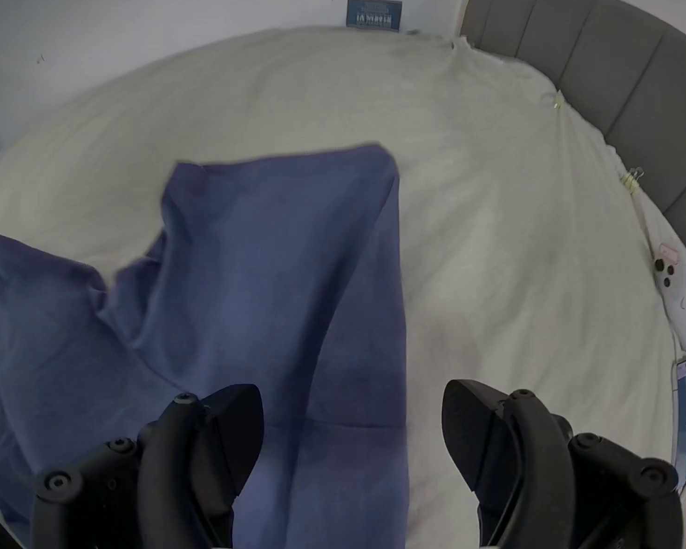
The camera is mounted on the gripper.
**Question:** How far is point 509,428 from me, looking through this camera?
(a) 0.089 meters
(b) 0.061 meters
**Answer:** b

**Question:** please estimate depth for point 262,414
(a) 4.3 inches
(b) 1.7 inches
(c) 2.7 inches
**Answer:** a

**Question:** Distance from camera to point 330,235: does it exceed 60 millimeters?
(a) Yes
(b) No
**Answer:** a

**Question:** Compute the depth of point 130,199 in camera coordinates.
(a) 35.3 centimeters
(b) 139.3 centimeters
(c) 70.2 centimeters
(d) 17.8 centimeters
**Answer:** d

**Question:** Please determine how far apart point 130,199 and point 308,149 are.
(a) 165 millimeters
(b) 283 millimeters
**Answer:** a

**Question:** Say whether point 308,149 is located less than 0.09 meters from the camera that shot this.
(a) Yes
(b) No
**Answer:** b

